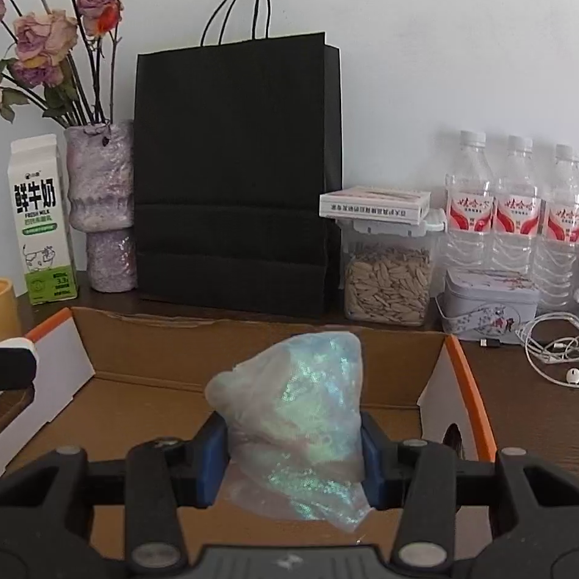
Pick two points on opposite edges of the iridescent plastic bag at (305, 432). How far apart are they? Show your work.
Actual size ~ 3.6 cm
Edge pixels: (228, 437), (360, 430)
Apparent size = sqrt((360 - 228)**2 + (437 - 430)**2) = 132 px
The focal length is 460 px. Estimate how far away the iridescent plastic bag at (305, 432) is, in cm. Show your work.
Depth = focal length * actual size / apparent size = 460 * 3.6 / 132 = 12.5 cm
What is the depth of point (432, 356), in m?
0.333
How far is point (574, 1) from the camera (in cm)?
39.6
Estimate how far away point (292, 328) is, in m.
0.344
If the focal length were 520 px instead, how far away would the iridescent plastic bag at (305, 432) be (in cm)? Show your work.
Depth = focal length * actual size / apparent size = 520 * 3.6 / 132 = 14.2 cm
